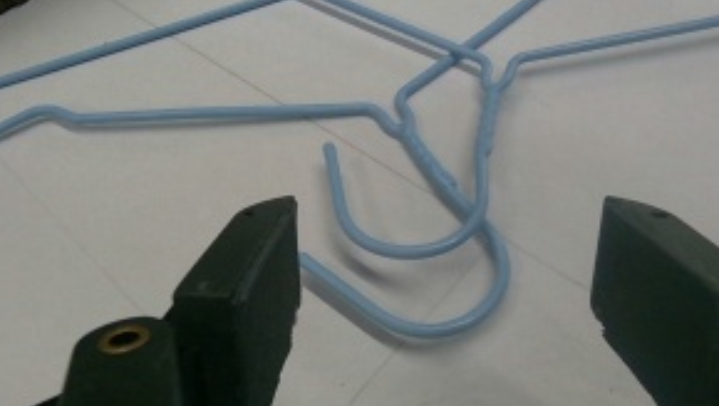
### How far away from the viewer does the hooks @ x=417, y=251 sit, in mm? Format: JSON
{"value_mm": 170}

### distance from camera to point x=199, y=372, in mm? Format: JSON
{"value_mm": 71}

### How far off is point x=13, y=387 from whoever took this picture, in mm? Format: JSON
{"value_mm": 168}

### Which of point x=78, y=105 and point x=670, y=179 is at the front, depth-wise? Format: JSON
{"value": "point x=670, y=179"}

### Depth difference? point x=449, y=92 vs. point x=564, y=399. Give it in mm. Format: JSON
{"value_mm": 75}

### Estimate depth: point x=504, y=298. Give it in mm. Format: JSON
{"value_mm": 158}

